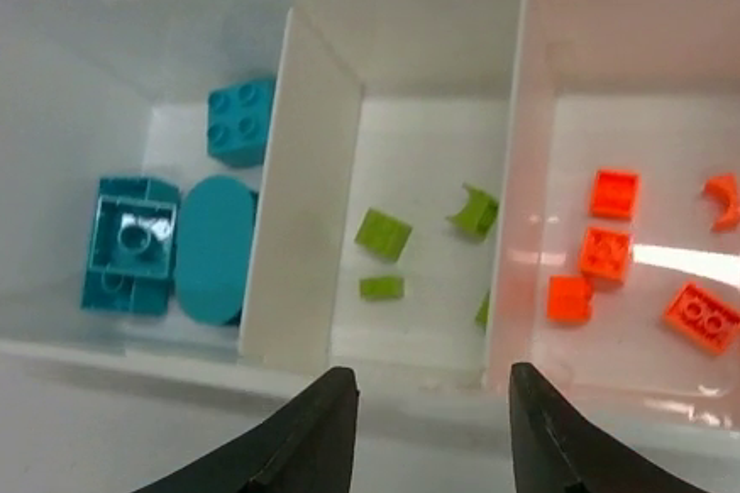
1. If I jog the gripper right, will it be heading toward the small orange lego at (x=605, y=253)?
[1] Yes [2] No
1
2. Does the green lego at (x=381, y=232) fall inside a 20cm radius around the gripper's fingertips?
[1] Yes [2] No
1
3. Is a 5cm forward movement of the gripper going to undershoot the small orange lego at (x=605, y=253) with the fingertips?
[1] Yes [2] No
1
